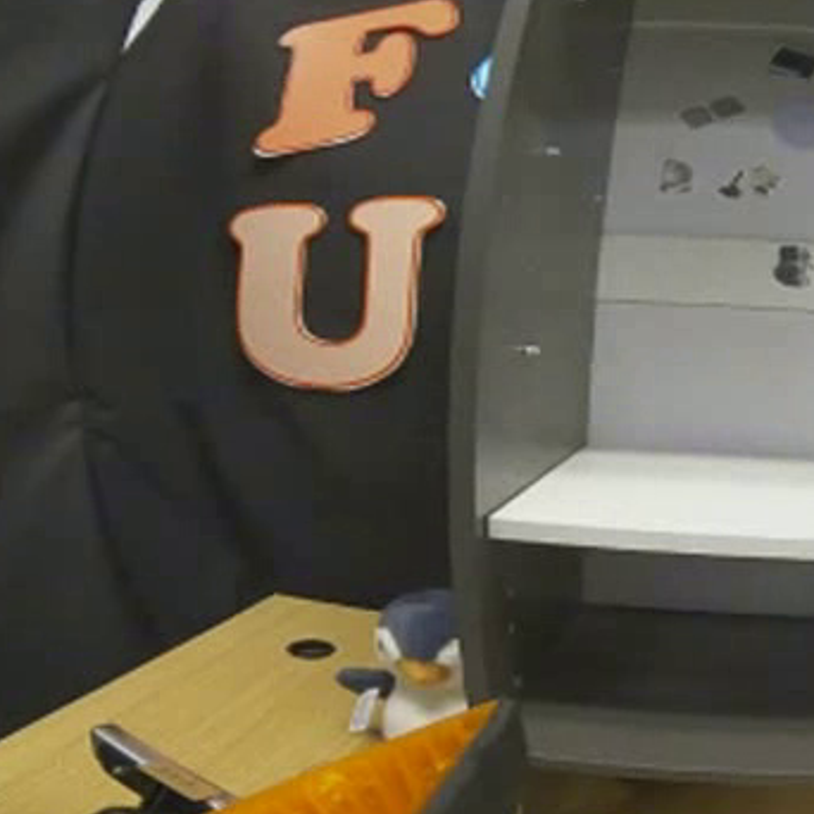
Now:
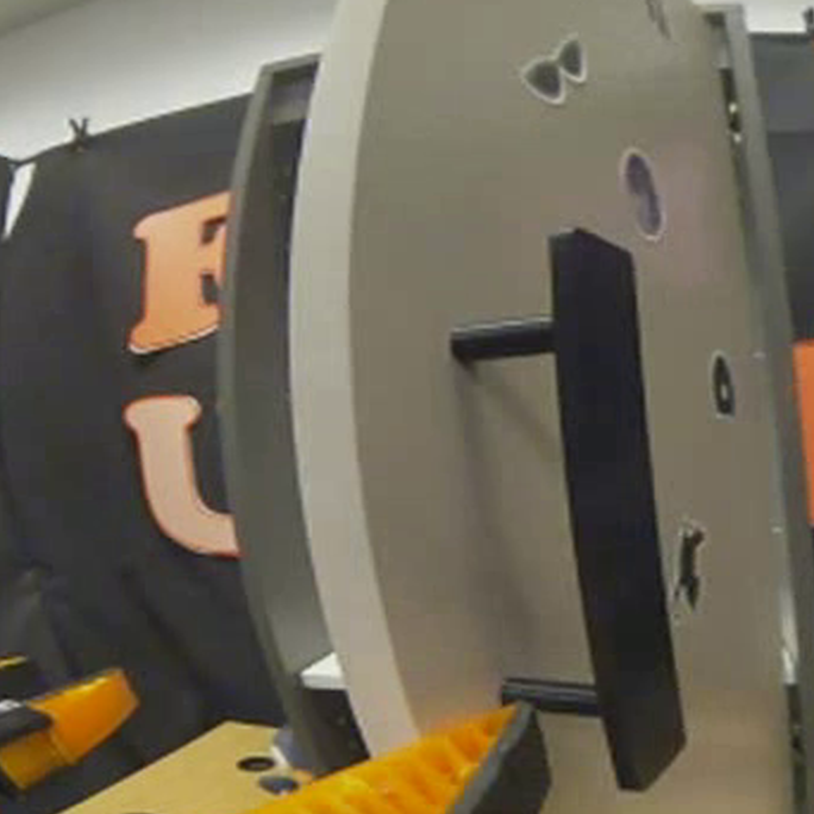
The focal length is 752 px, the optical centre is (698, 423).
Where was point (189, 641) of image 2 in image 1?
[246, 493]
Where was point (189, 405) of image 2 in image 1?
[313, 214]
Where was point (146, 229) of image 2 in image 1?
[294, 38]
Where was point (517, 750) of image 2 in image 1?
on the gripper
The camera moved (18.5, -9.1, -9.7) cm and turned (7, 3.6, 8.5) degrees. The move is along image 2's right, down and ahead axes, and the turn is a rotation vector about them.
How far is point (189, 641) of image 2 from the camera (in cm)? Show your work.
In image 1: (246, 493)
Lens distortion: too large to triangulate
Depth ≈ 100.0 cm
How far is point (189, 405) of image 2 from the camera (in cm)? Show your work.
In image 1: (313, 214)
Lens distortion: too large to triangulate
Depth ≈ 101.3 cm
